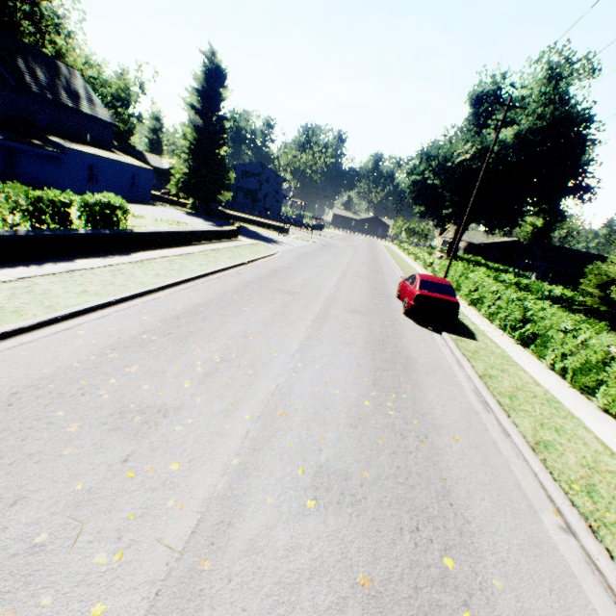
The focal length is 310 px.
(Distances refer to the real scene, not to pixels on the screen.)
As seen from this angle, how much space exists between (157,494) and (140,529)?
37 cm

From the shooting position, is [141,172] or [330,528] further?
[141,172]

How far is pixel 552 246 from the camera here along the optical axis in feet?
114

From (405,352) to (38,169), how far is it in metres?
31.2

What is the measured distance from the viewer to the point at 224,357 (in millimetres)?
6051

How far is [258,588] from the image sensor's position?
2.59m

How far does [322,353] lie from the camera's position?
7.26m

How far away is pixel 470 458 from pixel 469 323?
9653mm

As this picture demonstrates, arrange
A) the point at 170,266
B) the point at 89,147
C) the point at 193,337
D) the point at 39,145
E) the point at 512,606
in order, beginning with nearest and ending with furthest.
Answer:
the point at 512,606
the point at 193,337
the point at 170,266
the point at 39,145
the point at 89,147

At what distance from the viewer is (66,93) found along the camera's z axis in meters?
28.3

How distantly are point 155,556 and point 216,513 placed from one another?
61 centimetres

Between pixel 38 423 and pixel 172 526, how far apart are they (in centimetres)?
217

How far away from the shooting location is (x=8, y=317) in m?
5.45

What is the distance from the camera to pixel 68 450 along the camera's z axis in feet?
11.1

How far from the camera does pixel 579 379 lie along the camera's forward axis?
878cm

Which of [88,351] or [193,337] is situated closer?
[88,351]

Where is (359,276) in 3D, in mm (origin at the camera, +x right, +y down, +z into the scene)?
(3190, -1938, 19078)

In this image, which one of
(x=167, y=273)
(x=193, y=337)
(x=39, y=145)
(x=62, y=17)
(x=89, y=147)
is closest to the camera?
(x=193, y=337)

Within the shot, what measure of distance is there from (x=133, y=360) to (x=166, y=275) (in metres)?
5.20

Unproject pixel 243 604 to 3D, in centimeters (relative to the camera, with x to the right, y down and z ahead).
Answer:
(-52, 237, 246)

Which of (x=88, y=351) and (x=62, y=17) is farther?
(x=62, y=17)

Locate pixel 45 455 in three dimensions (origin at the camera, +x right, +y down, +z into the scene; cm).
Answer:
(-278, 157, 327)

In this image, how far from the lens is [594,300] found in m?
22.4
